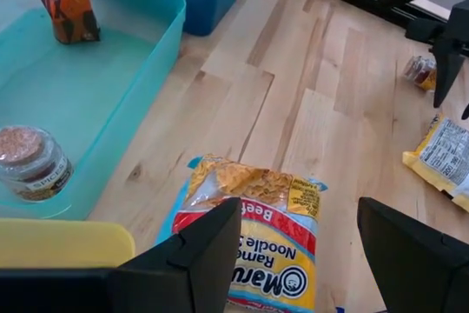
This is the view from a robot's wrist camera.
What is the depth gap between the gripper fingertips and the orange ramen packet at x=71, y=13, along the approach direction only, in millimeters?
213
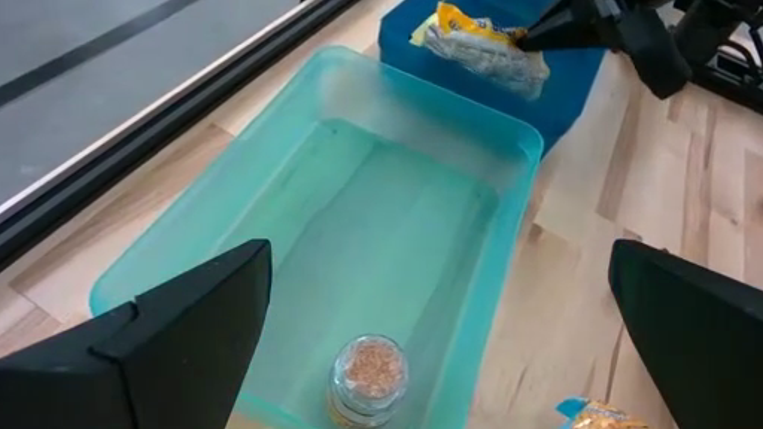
What is the depth gap between the gripper fingertips and the teal bin at x=374, y=175, along the approach direction only, in millimeters?
270
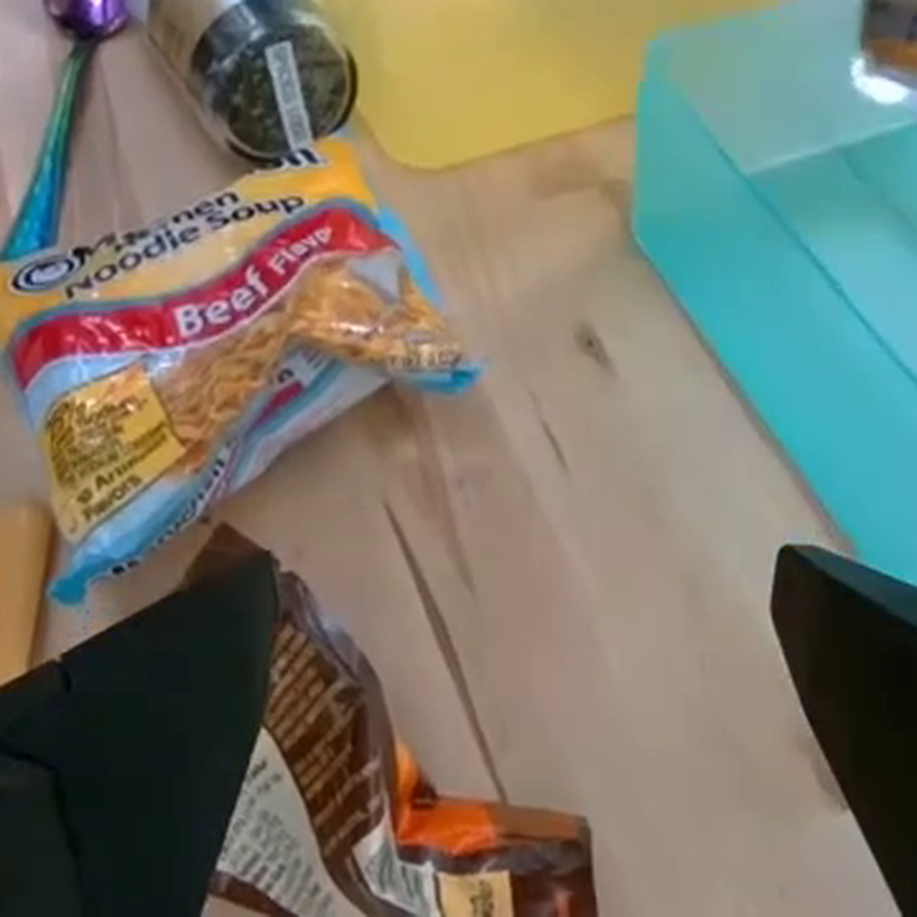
What is the depth gap between the gripper fingertips and the spoon at x=34, y=215, along the approach direction only, in millimeters?
207
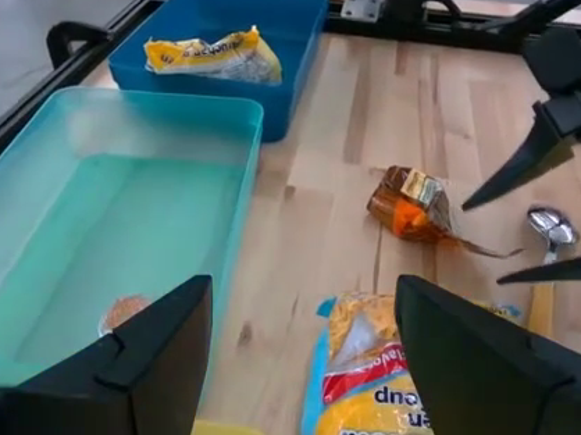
What is the depth gap between the gripper fingertips and the yellow packet at x=239, y=57, along the approach direction only, in millimeters?
345
